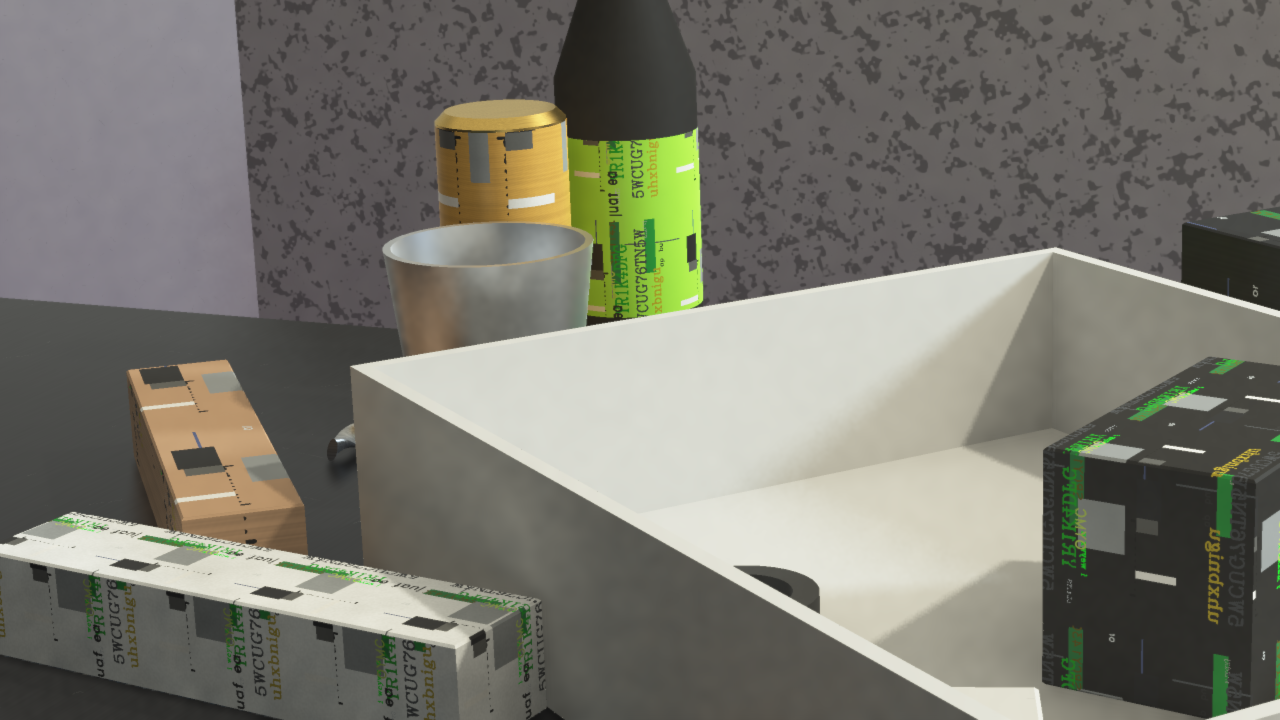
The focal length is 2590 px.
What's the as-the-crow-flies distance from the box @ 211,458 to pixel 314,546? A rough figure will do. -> Looks like 2 in.
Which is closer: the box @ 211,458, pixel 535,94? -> The box @ 211,458 is closer.
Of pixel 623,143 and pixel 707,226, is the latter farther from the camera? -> Yep
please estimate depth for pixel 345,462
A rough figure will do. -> About 41 in from the camera.
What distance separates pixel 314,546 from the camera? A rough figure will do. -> About 37 in from the camera.
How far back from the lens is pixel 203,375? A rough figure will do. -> 41 in or so.
